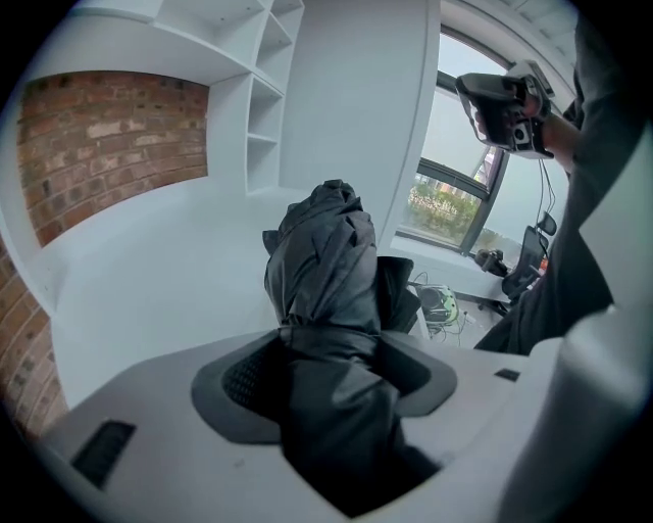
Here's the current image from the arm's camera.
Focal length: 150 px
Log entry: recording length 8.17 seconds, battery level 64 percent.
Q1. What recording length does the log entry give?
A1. 8.17 seconds

Q2. Okay, how far behind the surface at x=375, y=319 does the surface at x=425, y=207 sit, in centimetres?
A2. Approx. 123.6 centimetres.

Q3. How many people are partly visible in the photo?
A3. One person is partly visible.

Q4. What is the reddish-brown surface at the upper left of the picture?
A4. It is a brick wall.

Q5. How far is the spot at x=324, y=267 away from the surface at x=372, y=328, in centimetres?
A5. Approx. 5.1 centimetres.

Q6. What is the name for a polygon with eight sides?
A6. An octagon

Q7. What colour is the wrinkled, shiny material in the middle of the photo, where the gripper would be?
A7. Black

Q8. Which of the surface at x=317, y=122 or the spot at x=324, y=267 is the shorter distance from the camera?
A8. The spot at x=324, y=267.

